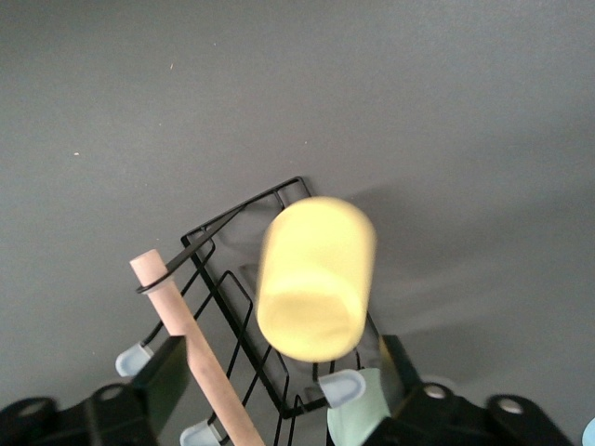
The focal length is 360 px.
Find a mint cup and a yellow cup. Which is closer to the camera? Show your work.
Mint cup: at (358, 415), depth ≈ 28.3 cm
Yellow cup: at (316, 279), depth ≈ 17.6 cm
Depths: 17.6 < 28.3
Answer: yellow cup
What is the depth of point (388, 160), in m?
0.32
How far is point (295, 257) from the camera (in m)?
0.19
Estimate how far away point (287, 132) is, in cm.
32.4
